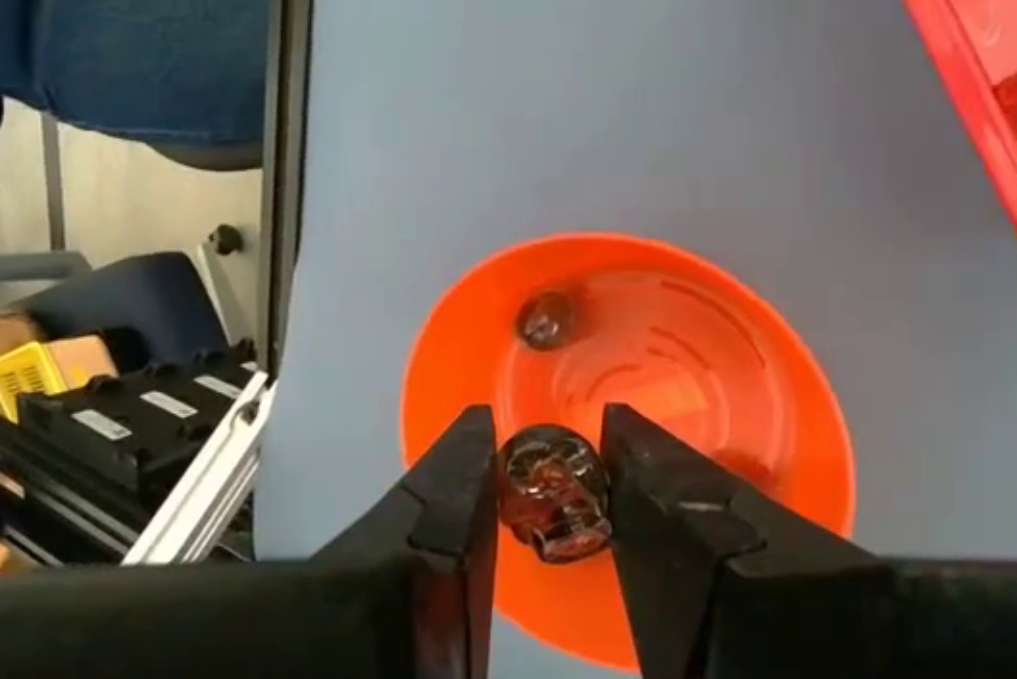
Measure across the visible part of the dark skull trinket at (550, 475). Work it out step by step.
Physical size ≈ 2.1 cm
Opposite edges: (547, 426), (558, 564)
Size in the image = √((558 − 547)² + (564 − 426)²) = 138 px
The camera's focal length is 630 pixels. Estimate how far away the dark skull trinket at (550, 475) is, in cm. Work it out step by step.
Depth = focal length × physical size ÷ size in the image = 630 × 2.1 ÷ 138 = 9.6 cm
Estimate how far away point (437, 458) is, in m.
0.08
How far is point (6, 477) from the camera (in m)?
0.38
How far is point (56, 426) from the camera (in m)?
0.39
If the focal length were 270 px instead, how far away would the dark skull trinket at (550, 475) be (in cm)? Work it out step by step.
Depth = focal length × physical size ÷ size in the image = 270 × 2.1 ÷ 138 = 4.1 cm
